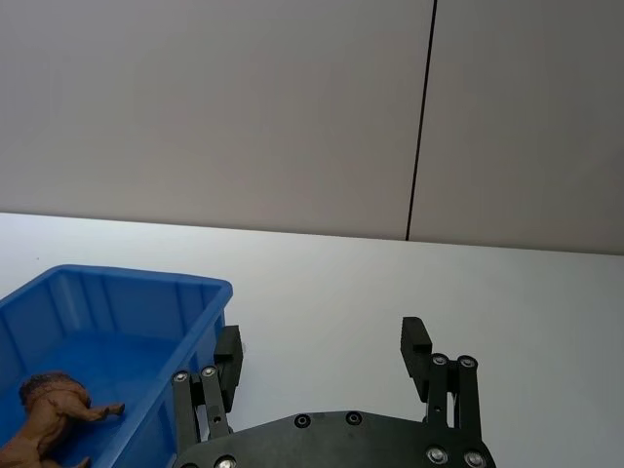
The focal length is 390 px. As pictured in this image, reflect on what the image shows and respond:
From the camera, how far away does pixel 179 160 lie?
1.936 ft

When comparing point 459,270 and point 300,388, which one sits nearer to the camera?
point 300,388

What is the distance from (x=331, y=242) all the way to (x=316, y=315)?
0.596 ft

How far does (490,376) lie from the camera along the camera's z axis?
33.4 cm

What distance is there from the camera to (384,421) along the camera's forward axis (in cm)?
11.3

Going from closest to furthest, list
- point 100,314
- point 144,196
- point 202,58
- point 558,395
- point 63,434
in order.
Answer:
1. point 63,434
2. point 558,395
3. point 100,314
4. point 202,58
5. point 144,196

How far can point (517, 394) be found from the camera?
0.317 meters

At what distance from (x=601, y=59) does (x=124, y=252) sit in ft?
2.149

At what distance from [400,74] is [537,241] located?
311 mm

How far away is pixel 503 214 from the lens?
1.791ft

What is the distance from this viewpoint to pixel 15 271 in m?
0.488

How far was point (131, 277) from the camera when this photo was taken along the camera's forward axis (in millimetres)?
348

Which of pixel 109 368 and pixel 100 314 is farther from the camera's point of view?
pixel 100 314

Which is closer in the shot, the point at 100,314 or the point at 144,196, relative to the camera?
the point at 100,314

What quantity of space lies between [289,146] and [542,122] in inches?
13.21

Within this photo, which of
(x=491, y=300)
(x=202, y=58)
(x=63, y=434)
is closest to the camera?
(x=63, y=434)

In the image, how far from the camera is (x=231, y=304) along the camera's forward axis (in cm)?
43.1

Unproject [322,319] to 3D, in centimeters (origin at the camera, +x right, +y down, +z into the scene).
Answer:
(1.2, 9.0, 40.7)

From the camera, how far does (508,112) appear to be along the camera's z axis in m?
0.490

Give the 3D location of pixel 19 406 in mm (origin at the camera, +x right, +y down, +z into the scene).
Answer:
(-227, 134, 297)

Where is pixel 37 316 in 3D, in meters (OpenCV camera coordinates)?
(-0.241, 0.072, 0.336)

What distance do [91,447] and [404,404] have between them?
9.25 inches

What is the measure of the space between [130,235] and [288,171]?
0.264 metres
